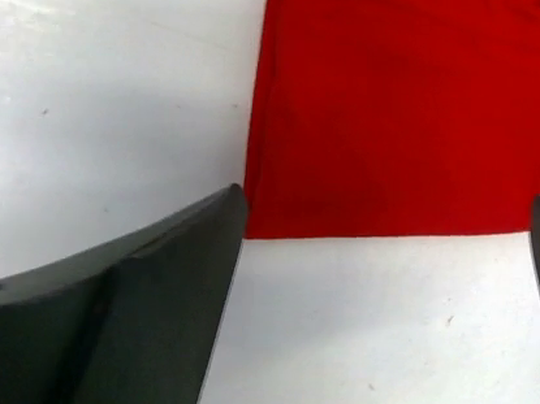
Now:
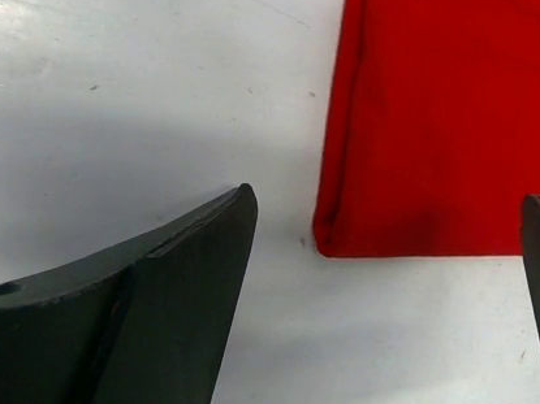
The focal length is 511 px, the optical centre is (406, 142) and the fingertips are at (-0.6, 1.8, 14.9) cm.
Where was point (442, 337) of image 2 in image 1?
[366, 303]
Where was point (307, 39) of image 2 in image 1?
[227, 60]
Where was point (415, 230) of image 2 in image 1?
[333, 216]
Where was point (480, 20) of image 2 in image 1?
[393, 35]
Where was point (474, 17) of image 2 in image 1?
[386, 33]
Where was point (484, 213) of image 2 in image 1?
[402, 201]
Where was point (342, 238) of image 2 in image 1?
[261, 223]
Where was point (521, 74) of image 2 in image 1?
[437, 80]
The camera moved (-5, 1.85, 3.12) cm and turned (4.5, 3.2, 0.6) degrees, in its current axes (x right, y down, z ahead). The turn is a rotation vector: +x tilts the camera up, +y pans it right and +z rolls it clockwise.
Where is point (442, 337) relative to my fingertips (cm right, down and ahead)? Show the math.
In image 1: (366, 303)
Lens distortion: small
Without the rotation = (366, 303) rotated by (-4.5, -3.2, -0.6) degrees = (338, 350)
Disparity in x = 338 − 442 = -104 px
Pixels from centre = 338 − 406 = -68 px
Depth = (focal length × move right − pixels from centre × move ahead) / disparity = (511 × (-5) − (-68) × 3.12) / (-104) = (-2555 − (-212.16)) / (-104) = -2342.84 / (-104) = 22.5 cm
Right of the camera = (x − centre x) × depth / focal length = (442 − 406) × 22.5 / 511 = 1.6 cm
Down from the camera = (y − centre y) × depth / focal length = (337 − 142) × 22.5 / 511 = 8.6 cm
Offset = (right, down, depth) − fingertips = (1.6, 8.6, 22.5) − (-0.6, 1.8, 14.9) = (2.2, 6.8, 7.6) cm
Between the fingers? no
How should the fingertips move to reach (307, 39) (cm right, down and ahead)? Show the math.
In image 1: (227, 60)
Lens distortion: small
Without the rotation = (227, 60) rotated by (-4.5, -3.2, -0.6) degrees = (195, 101)
Disparity in x = 195 − 307 = -112 px
Pixels from centre = 195 − 406 = -211 px
Depth = (focal length × move right − pixels from centre × move ahead) / disparity = (511 × (-5) − (-211) × 3.12) / (-112) = (-2555 − (-658.32)) / (-112) = -1896.68 / (-112) = 16.9 cm
Right of the camera = (x − centre x) × depth / focal length = (307 − 406) × 16.9 / 511 = -3.3 cm
Down from the camera = (y − centre y) × depth / focal length = (39 − 142) × 16.9 / 511 = -3.4 cm
Offset = (right, down, depth) − fingertips = (-3.3, -3.4, 16.9) − (-0.6, 1.8, 14.9) = (-2.7, -5.2, 2.0) cm
Between the fingers? no
